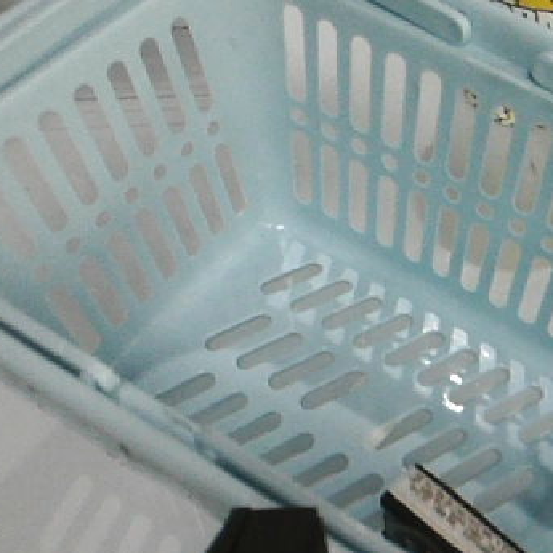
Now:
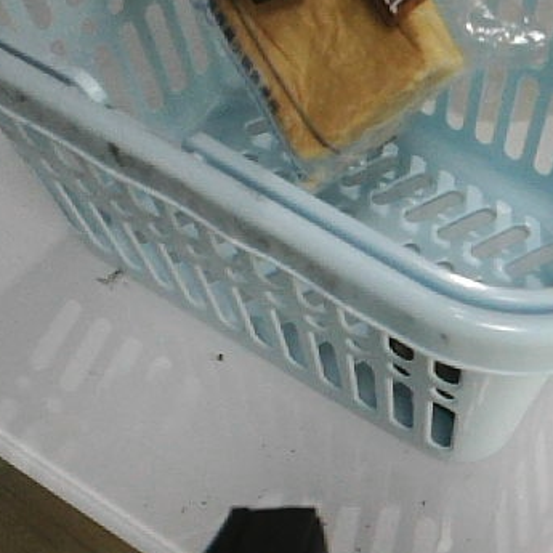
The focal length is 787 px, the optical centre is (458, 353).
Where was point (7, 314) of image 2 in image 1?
[18, 492]
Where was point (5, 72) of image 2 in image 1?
[18, 363]
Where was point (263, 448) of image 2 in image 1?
out of view
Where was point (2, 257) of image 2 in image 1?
[15, 428]
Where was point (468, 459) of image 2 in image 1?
out of view
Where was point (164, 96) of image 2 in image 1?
[179, 262]
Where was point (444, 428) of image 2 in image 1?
out of view
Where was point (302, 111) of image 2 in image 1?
moved
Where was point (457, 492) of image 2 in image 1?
out of view
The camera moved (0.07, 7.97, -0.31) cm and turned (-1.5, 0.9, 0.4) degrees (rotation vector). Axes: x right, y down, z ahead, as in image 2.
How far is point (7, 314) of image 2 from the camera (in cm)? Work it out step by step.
Match in image 1: (18, 492)
Lens distortion: small
Corrected for the turn = (18, 492) rotated by (1.5, -0.9, -0.4) degrees = (5, 475)
Parallax in y = 475 - 314 = 161 px
Pixels from centre = 475 - 353 = 122 px
Depth = (focal length × move down - pixels from centre × move ahead) / parallax = (787 × 7.97 - 122 × (-0.31)) / 161 = (6272.39 - (-37.82)) / 161 = 6310.21 / 161 = 39.2 cm
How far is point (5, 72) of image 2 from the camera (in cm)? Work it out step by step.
Match in image 1: (18, 363)
Lens distortion: small
Corrected for the turn = (18, 363) rotated by (1.5, -0.9, -0.4) degrees = (2, 346)
Parallax in y = 346 - 72 = 274 px
Pixels from centre = 346 - 353 = -7 px
Depth = (focal length × move down - pixels from centre × move ahead) / parallax = (787 × 7.97 - (-7) × (-0.31)) / 274 = (6272.39 - 2.17) / 274 = 6270.22 / 274 = 22.9 cm
